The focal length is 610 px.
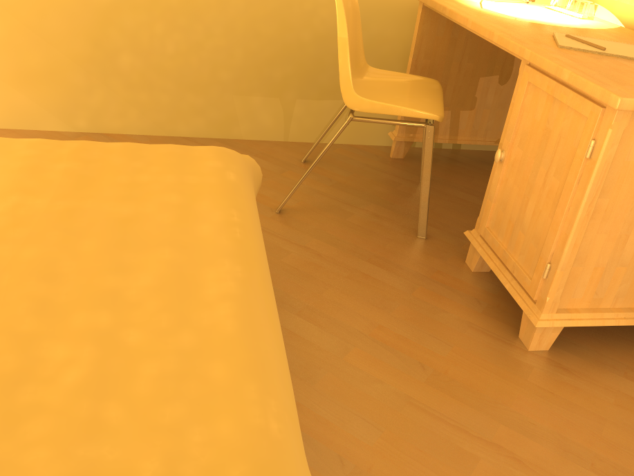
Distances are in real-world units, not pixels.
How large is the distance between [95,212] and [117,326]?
0.37 meters

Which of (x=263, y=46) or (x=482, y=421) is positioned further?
(x=263, y=46)

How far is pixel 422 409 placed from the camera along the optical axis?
4.74ft

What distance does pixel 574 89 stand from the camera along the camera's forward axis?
1505mm

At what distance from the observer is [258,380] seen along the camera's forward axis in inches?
33.8

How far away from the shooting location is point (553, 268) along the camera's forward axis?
1577 mm

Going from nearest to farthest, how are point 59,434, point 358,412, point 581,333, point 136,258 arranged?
point 59,434 → point 136,258 → point 358,412 → point 581,333

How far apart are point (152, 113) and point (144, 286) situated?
1801 mm

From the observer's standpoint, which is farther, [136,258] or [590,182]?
[590,182]

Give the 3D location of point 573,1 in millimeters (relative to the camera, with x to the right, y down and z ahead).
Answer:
(991, -912, 2364)

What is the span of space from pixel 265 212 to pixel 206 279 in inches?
45.5

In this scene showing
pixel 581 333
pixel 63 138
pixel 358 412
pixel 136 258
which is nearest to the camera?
pixel 136 258

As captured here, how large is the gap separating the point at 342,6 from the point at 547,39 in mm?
629

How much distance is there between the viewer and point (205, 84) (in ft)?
8.63

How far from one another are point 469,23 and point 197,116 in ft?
4.10

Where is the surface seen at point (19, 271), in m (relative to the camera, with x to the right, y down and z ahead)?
(-0.49, 0.06, 1.01)

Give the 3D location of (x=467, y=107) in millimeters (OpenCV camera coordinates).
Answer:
(667, -580, 2725)

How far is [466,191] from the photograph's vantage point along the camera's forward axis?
2580 mm

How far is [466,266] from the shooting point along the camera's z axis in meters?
2.04

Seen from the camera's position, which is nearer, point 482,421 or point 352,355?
point 482,421

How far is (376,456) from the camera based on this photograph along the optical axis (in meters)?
1.31

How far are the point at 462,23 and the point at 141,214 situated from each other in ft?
4.44

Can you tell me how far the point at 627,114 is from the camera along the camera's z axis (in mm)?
1359
